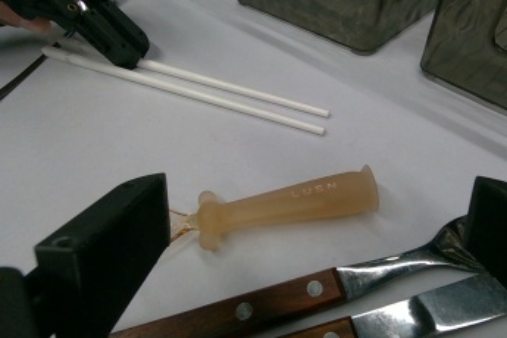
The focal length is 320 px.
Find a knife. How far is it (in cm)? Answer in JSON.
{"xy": [443, 306], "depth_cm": 11.2}
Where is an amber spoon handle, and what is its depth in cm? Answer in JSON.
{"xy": [296, 200], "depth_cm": 13.6}
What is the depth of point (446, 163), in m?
0.156
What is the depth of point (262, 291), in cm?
11.8
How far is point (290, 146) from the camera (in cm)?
17.4
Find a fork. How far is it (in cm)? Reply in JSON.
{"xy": [382, 268], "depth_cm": 12.5}
